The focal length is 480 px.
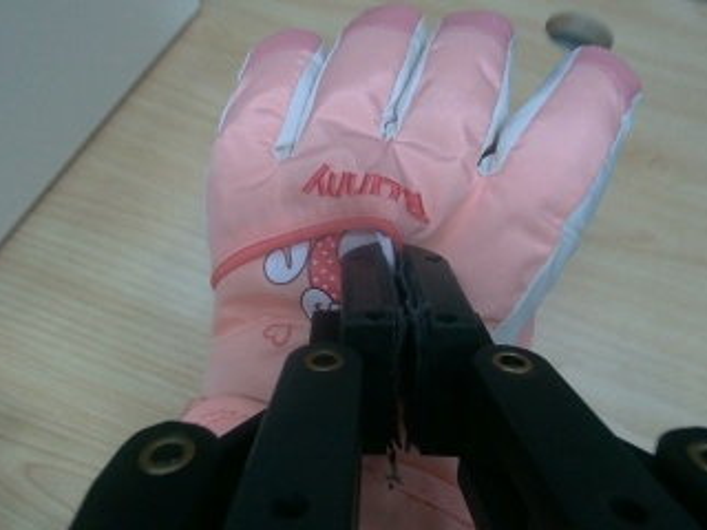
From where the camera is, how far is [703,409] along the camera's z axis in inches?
9.10

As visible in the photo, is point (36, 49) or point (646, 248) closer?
point (36, 49)

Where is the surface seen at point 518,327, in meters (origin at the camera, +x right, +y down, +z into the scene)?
(0.041, 0.016, 0.121)

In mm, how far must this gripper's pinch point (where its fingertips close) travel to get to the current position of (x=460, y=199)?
33

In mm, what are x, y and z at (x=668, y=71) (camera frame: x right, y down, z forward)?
(224, -138, 344)

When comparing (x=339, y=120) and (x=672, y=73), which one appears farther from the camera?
(x=672, y=73)

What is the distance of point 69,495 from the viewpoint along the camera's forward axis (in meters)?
0.193

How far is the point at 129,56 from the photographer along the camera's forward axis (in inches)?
11.16

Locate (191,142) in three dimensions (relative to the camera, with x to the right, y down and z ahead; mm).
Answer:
(-97, -73, 283)

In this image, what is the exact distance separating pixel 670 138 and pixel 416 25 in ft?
0.813

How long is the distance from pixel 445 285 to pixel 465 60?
0.274 ft

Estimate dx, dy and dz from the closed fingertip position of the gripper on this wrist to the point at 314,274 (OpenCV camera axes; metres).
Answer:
(-0.015, -0.004, 0.002)

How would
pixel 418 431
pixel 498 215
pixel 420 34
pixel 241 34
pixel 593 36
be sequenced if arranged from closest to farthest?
1. pixel 418 431
2. pixel 498 215
3. pixel 420 34
4. pixel 241 34
5. pixel 593 36

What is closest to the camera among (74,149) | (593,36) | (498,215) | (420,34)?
(498,215)

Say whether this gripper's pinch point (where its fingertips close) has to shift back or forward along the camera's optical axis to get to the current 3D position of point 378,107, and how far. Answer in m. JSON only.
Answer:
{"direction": "forward", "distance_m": 0.022}

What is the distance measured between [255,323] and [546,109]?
0.097 metres

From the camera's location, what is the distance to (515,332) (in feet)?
0.397

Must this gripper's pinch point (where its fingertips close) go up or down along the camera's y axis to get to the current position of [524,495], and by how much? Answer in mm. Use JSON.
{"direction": "down", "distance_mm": 20}

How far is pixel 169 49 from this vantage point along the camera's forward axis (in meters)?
0.318

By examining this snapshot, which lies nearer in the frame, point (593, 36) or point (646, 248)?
point (646, 248)

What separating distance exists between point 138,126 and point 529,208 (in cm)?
25.1

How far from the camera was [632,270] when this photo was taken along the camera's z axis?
265mm

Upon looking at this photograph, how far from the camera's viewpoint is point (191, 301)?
0.777 feet

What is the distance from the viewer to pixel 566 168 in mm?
121

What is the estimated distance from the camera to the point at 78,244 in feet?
0.809

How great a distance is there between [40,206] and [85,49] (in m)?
0.087

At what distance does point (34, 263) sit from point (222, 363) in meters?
0.189
